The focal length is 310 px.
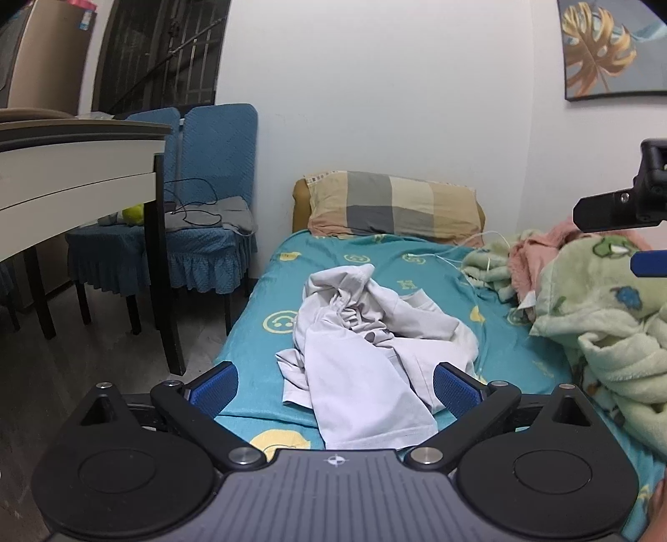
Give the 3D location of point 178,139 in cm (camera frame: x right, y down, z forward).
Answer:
(-73.0, -69.7, 118.2)

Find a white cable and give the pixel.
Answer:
[447, 260]

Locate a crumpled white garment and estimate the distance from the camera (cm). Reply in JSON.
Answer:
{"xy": [367, 358], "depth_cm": 35.1}

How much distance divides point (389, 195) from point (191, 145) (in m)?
0.93

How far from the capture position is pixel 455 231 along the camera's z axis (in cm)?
114.3

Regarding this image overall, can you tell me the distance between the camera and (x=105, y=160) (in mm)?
454

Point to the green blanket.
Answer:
(604, 316)

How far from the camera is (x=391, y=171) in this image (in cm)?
132.3

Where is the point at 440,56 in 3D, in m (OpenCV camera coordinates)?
(0.493, -1.107, 1.099)

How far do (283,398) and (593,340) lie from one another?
0.49m

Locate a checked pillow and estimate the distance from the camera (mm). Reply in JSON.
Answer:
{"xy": [392, 206], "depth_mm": 1127}

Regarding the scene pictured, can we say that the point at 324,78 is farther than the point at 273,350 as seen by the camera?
Yes

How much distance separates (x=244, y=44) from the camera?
1.08 metres

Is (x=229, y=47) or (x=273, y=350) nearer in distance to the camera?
(x=273, y=350)

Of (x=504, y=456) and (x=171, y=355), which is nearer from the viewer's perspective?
(x=504, y=456)

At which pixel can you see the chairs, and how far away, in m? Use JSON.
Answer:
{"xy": [201, 196], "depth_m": 1.271}

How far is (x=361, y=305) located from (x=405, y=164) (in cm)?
107.9

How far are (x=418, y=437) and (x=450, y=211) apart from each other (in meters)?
1.06

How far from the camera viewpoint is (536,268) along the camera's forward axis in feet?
2.11

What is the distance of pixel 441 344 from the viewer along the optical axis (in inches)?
15.93

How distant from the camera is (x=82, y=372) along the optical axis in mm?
824

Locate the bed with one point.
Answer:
(333, 259)

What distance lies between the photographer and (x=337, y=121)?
4.085 ft
